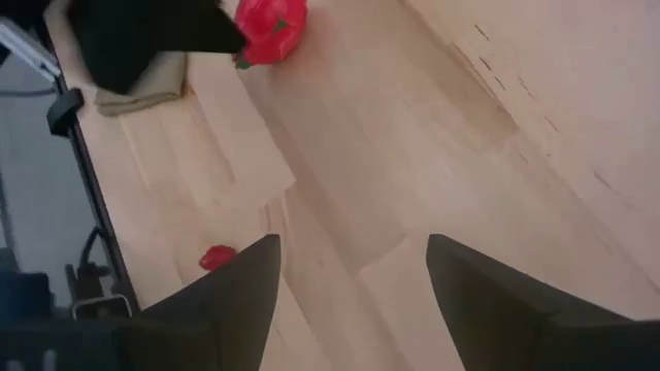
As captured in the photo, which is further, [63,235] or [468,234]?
[63,235]

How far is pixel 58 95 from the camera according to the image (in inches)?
15.63

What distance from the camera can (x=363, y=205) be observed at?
0.229m

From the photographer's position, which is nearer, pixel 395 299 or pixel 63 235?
pixel 395 299

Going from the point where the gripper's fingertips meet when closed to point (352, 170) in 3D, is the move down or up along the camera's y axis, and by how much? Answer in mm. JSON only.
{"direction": "up", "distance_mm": 31}

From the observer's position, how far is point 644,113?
0.174 meters

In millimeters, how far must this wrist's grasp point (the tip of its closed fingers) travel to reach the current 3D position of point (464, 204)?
119

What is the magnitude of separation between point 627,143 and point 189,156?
1.016 ft

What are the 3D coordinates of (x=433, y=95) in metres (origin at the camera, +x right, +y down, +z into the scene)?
(0.070, -0.061, 0.219)

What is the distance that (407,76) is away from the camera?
0.228 metres

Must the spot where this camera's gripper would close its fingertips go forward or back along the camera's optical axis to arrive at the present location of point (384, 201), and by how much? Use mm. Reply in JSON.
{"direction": "forward", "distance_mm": 114}

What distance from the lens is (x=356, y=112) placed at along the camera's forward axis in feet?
0.787

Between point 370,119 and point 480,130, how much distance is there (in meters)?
0.071

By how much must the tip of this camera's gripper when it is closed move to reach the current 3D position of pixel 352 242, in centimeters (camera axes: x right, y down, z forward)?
(0.6, 1.9, 12.0)

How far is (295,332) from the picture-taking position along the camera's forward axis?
238mm

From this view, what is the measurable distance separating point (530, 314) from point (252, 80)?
0.883 ft

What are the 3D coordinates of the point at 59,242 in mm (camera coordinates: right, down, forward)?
(-293, 60, 361)

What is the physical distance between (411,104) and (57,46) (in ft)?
1.502

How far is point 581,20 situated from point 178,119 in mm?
312

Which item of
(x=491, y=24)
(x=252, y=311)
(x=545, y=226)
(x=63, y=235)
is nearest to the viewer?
(x=252, y=311)

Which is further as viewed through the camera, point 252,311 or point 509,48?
point 509,48

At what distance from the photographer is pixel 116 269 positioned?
317mm

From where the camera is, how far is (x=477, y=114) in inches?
8.14

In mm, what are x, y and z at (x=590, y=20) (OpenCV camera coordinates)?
(150, -96, 189)

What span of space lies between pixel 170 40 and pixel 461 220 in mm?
188

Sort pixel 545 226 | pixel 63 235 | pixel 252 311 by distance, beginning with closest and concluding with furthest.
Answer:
pixel 252 311
pixel 545 226
pixel 63 235

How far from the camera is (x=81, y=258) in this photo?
0.988 ft
